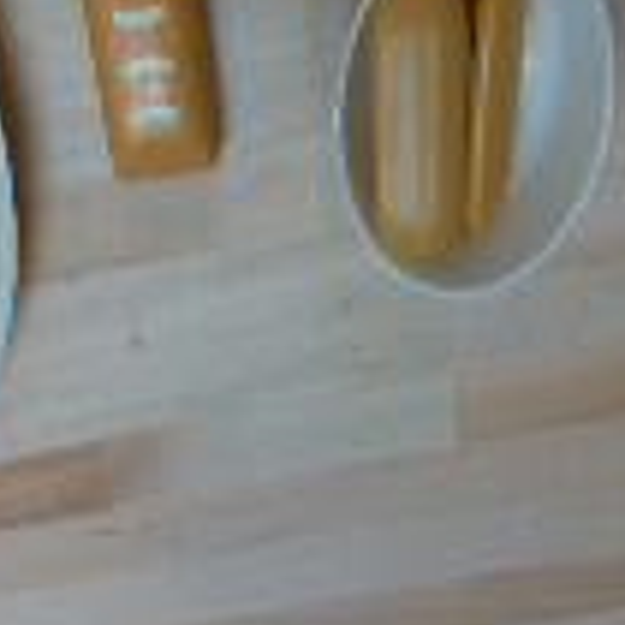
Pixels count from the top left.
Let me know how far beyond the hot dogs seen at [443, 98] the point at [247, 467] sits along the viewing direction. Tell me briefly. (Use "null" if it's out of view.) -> About 11.3 centimeters further away.
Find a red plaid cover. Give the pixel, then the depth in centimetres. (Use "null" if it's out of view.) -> null
